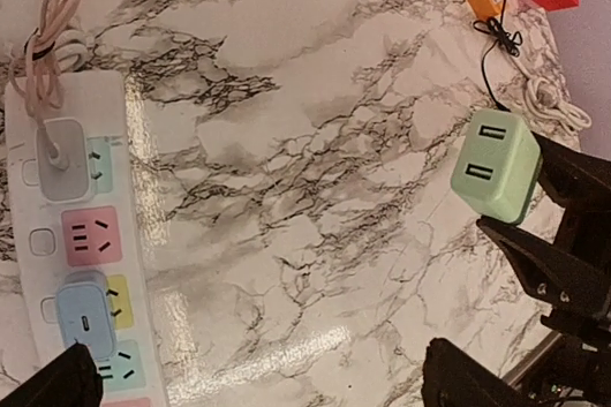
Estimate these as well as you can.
Relative to my gripper, is the green plug on the left or the right? -> right
up or down in the picture so the gripper points at the green plug -> up
